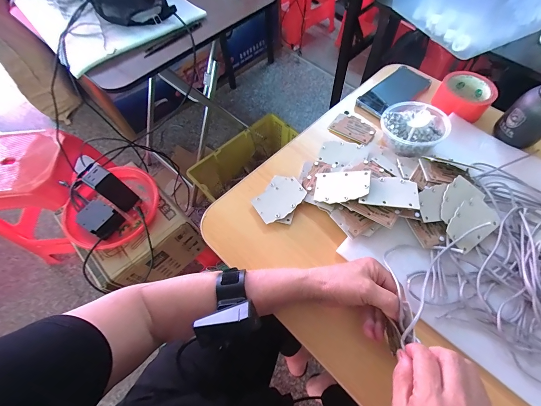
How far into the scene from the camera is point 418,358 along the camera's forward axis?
9.23 inches

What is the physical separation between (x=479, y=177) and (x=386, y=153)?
157mm

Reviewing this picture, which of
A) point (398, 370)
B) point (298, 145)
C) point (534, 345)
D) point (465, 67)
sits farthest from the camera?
point (465, 67)

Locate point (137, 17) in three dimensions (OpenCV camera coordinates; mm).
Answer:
(-357, -498, 735)

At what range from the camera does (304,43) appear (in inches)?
68.41

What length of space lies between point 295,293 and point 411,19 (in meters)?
0.718

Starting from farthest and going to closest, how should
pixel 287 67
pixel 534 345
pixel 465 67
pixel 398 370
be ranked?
1. pixel 287 67
2. pixel 465 67
3. pixel 534 345
4. pixel 398 370

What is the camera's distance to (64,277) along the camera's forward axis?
1.164 m

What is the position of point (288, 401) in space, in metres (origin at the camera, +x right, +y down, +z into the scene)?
(0.034, 0.366, 0.470)

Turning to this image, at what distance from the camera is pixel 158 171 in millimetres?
1399

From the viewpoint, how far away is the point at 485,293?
331 mm

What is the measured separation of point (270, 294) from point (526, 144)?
52.5 cm

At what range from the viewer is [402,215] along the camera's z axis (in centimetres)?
38.4

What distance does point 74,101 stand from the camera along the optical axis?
4.940 feet

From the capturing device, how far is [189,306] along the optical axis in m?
0.319

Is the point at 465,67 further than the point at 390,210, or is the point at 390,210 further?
the point at 465,67

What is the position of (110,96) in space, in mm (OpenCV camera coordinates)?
(-708, -470, 1208)

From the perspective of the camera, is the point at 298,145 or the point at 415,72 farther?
the point at 415,72

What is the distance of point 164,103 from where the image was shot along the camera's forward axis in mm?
1415

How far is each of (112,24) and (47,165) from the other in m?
0.460

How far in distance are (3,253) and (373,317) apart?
162.6cm

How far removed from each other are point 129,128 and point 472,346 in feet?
5.388

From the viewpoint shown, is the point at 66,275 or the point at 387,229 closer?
the point at 387,229
